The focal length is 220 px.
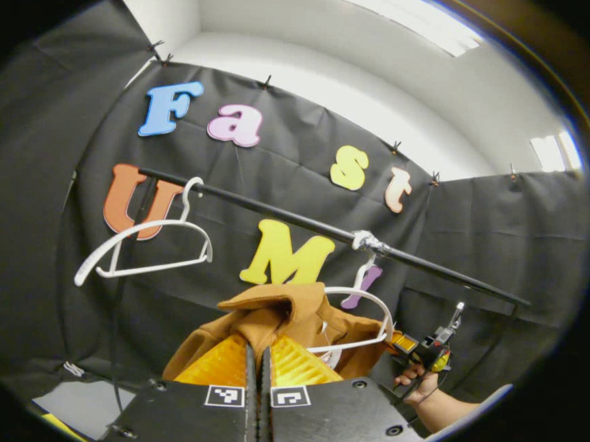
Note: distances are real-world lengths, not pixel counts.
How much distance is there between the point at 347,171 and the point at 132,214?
2.916 feet

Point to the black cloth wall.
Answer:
[29,187]

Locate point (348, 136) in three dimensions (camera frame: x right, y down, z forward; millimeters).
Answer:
(259, -440, 930)

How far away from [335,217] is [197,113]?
0.752m

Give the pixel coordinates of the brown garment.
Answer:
(272, 317)

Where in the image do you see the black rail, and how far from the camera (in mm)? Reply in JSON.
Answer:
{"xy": [302, 221], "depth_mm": 309}

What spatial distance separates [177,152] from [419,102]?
7.158ft

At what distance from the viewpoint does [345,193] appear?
3.003 feet

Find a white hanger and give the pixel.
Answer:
[387, 323]

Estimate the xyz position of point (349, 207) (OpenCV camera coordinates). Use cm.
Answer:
(23.6, -6.8, 91.7)

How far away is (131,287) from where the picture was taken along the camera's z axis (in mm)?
607

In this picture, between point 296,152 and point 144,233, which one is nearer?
point 144,233

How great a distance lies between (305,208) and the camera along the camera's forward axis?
85.8cm

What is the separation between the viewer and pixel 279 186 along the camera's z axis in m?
0.837

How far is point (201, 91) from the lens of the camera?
72.2cm

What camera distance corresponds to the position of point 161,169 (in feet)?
2.247

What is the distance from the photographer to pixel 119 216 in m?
0.611

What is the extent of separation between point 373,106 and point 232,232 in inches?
56.99

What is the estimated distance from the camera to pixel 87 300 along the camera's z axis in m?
0.535

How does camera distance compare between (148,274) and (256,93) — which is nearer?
(148,274)
